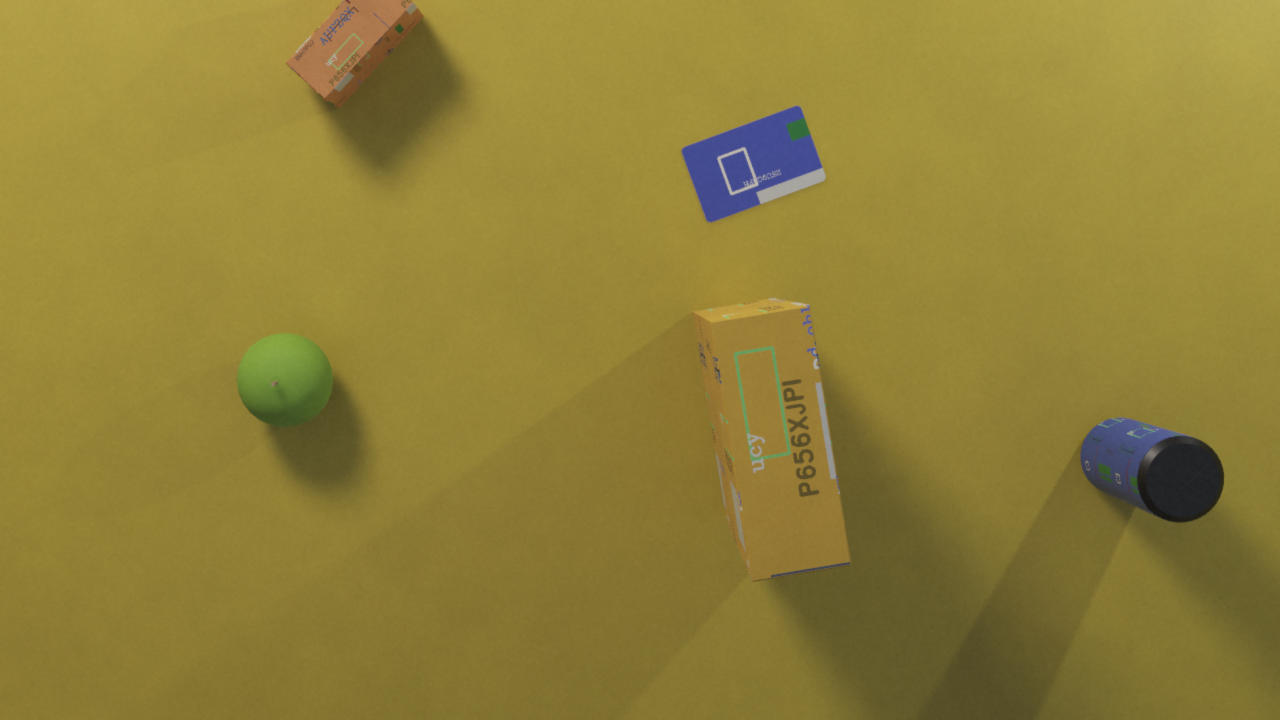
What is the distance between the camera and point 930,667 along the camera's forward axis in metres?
1.15

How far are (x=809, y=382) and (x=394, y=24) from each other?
1.211 ft

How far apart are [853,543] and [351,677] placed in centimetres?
35.6

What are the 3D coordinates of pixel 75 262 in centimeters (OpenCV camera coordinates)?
(-38.1, -6.6, 112.9)

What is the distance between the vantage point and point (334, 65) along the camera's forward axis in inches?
42.07

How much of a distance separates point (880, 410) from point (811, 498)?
0.766ft

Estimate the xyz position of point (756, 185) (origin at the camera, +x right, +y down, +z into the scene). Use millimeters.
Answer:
(79, -118, 1132)

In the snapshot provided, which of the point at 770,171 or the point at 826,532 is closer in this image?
the point at 826,532

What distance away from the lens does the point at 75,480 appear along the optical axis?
1.14 m

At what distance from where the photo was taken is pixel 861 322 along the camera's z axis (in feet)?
3.73

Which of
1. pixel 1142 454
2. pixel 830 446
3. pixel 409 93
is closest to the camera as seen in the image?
pixel 830 446

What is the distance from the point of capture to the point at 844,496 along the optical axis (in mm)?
1145

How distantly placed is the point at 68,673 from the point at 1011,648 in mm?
647

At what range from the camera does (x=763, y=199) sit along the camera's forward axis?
1132mm

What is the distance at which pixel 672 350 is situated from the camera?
3.732 ft

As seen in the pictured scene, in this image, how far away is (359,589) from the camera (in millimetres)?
1144

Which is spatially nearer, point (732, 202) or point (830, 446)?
point (830, 446)
